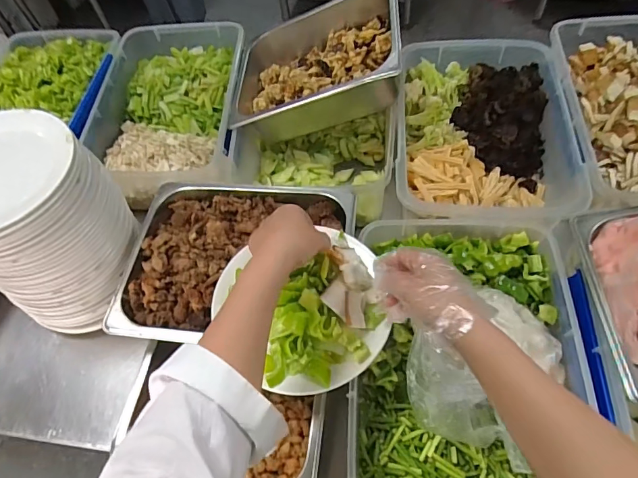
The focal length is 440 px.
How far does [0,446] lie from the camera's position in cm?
140.0

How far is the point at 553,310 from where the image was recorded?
0.596 meters

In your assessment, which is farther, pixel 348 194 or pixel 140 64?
pixel 140 64

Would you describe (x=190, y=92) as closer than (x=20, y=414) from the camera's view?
No

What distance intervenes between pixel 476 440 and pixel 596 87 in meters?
0.679

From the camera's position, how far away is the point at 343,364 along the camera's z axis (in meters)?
0.503

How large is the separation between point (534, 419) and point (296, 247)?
0.246 meters

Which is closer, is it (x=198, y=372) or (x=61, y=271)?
(x=198, y=372)

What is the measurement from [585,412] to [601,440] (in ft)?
0.072

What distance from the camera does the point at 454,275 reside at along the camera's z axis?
0.432 metres

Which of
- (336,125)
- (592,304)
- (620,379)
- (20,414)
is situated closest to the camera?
(620,379)

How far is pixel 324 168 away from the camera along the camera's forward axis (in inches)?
33.52

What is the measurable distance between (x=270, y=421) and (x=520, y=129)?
0.713 meters

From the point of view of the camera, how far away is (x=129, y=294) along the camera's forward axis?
0.593m

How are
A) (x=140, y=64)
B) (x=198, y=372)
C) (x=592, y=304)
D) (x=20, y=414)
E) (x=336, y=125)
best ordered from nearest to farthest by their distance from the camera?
(x=198, y=372) < (x=592, y=304) < (x=20, y=414) < (x=336, y=125) < (x=140, y=64)

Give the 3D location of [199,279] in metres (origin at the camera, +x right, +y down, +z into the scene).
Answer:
(-0.158, 0.054, 0.579)

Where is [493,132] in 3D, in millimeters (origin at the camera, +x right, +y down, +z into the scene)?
(313, -191, 804)

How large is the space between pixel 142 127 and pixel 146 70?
0.465 ft

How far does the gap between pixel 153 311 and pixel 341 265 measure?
264mm

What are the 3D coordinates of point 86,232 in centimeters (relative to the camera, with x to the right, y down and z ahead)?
(-33.2, -0.9, 62.5)

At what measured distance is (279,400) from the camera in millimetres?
625

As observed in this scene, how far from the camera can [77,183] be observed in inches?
23.66

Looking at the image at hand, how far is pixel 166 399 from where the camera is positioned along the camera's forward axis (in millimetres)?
311
